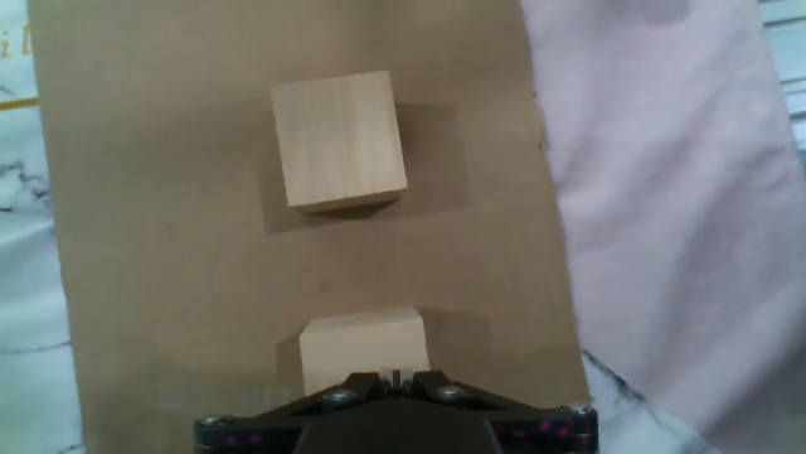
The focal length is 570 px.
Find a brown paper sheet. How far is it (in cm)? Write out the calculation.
Location: (203, 270)
Edges: (58, 232), (547, 171)
Span in pixels = √((547 − 58)² + (232 − 171)²) = 493 px
Actual span ≈ 28.9 cm
Distance from the camera = focal length × actual span ÷ span in pixels = 570 × 28.9 ÷ 493 = 33.4 cm
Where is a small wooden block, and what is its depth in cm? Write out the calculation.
Location: (334, 112)
Edges: (281, 150), (398, 132)
Span in pixels = √((398 − 281)² + (150 − 132)²) = 118 px
Actual span ≈ 5.8 cm
Distance from the camera = focal length × actual span ÷ span in pixels = 570 × 5.8 ÷ 118 = 28.0 cm
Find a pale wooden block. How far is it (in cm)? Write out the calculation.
Location: (373, 341)
Edges: (302, 358), (424, 340)
Span in pixels = √((424 − 302)² + (358 − 340)²) = 123 px
Actual span ≈ 5.9 cm
Distance from the camera = focal length × actual span ÷ span in pixels = 570 × 5.9 ÷ 123 = 27.3 cm
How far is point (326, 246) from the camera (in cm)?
33.5
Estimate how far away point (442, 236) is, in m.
0.34
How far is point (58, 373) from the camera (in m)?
0.33
